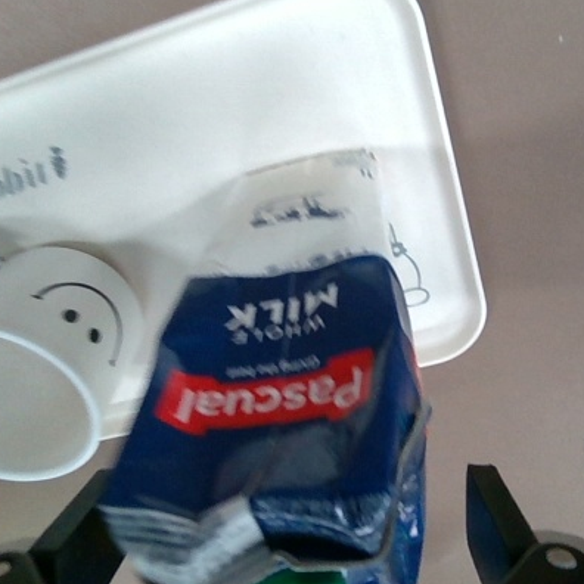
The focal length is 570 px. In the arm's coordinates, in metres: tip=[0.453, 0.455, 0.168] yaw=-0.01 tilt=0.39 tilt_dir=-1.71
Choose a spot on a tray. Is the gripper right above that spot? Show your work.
Tray: pixel (101, 151)
Spot straight below the gripper: (327, 227)
Gap right in the picture ≈ -0.114 m
Gap up in the picture ≈ 0.044 m
Picture right, in the arm's axes = (cos(yaw), sin(yaw)) = (cos(-0.01), sin(-0.01)) = (1.000, -0.010)
Picture up, in the arm's axes = (-sin(yaw), cos(yaw)) = (0.010, 1.000)
Move = gap right × picture right + gap up × picture up = -0.114 × (1.000, -0.010) + 0.044 × (0.010, 1.000) = (-0.114, 0.045) m
Goal = tip + move = (0.453, 0.455) + (-0.114, 0.045) = (0.339, 0.500) m
Length of the move = √((-0.114)² + 0.045²) = 0.123 m
Lined up (within 0.02 m)? 0.123 ≥ 0.02, so no
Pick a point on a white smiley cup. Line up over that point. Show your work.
White smiley cup: pixel (2, 387)
Spot straight below the gripper: (327, 227)
Gap right in the picture ≈ -0.169 m
Gap up in the picture ≈ -0.066 m
Picture right, in the arm's axes = (cos(yaw), sin(yaw)) = (cos(-0.01), sin(-0.01)) = (1.000, -0.010)
Picture up, in the arm's axes = (-sin(yaw), cos(yaw)) = (0.010, 1.000)
Move = gap right × picture right + gap up × picture up = -0.169 × (1.000, -0.010) + (-0.066) × (0.010, 1.000) = (-0.170, -0.064) m
Goal = tip + move = (0.453, 0.455) + (-0.170, -0.064) = (0.283, 0.391) m
Length of the move = √((-0.170)² + (-0.064)²) = 0.182 m
Already lined up (within 0.02 m)? 0.182 ≥ 0.02, so no
